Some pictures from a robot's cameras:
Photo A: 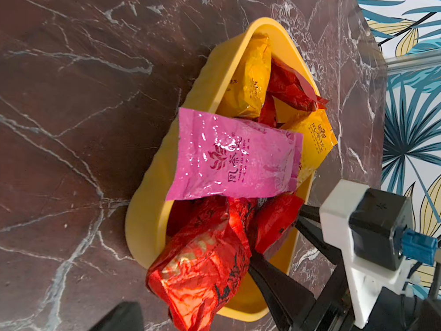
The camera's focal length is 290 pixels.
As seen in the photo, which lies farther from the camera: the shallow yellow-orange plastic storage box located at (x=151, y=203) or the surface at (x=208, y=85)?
surface at (x=208, y=85)

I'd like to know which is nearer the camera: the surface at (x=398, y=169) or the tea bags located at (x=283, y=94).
tea bags located at (x=283, y=94)

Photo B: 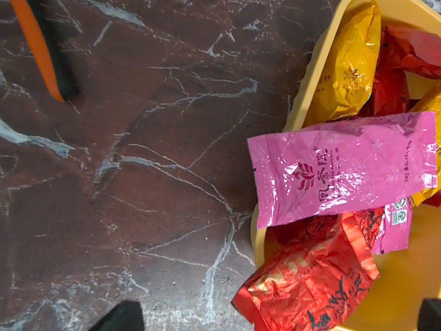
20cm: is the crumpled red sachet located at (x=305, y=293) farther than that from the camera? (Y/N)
N

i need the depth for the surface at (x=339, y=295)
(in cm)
16.8

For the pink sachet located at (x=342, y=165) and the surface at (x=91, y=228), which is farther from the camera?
surface at (x=91, y=228)

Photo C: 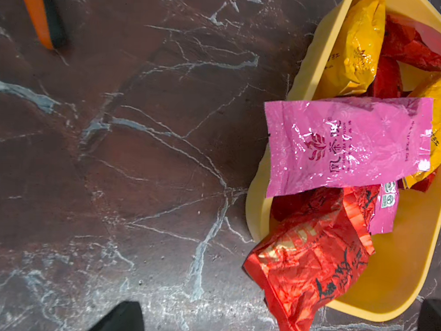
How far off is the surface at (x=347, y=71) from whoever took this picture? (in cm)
18.3

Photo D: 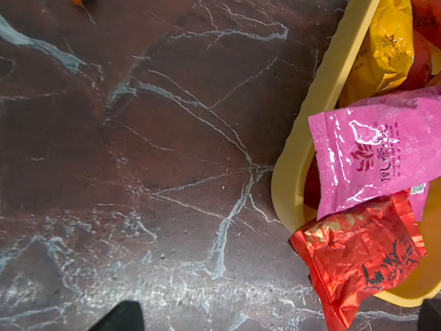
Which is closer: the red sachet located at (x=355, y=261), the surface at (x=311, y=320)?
red sachet located at (x=355, y=261)

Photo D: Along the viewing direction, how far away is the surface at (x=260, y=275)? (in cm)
23.6

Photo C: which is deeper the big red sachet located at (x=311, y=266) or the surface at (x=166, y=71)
surface at (x=166, y=71)

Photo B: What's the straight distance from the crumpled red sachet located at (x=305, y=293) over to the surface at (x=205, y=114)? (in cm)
14.9

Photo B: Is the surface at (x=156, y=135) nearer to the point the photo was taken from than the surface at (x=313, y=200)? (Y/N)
N

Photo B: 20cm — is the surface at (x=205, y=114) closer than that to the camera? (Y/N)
N

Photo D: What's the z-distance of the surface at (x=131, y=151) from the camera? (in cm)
20.7

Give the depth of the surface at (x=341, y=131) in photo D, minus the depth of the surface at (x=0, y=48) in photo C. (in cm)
-5.9

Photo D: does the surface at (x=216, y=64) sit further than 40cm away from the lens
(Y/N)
N

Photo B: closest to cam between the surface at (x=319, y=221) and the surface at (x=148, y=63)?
surface at (x=319, y=221)

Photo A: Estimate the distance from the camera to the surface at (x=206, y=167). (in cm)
19.1

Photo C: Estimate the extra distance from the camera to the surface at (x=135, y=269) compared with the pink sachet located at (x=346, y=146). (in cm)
6.3

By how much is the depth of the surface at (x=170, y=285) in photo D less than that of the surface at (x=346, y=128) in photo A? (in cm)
34.9

